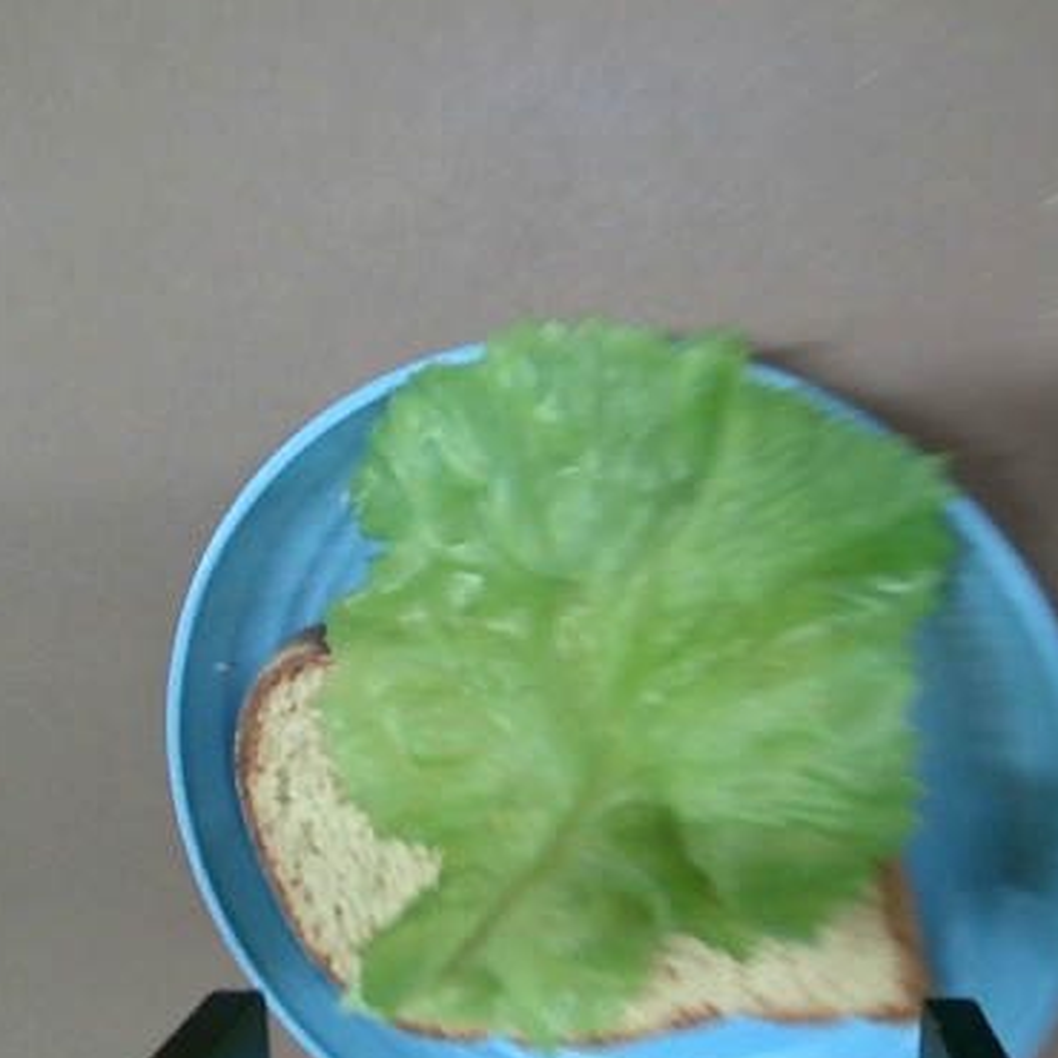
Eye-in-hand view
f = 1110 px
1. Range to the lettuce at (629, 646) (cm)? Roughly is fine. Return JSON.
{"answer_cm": 20}
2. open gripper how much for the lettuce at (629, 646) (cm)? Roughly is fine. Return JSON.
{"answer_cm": 10}
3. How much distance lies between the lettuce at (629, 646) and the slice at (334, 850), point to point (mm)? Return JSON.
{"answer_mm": 82}
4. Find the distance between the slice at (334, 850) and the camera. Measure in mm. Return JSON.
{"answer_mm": 228}
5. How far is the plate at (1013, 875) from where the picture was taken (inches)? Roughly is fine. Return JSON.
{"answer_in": 8}
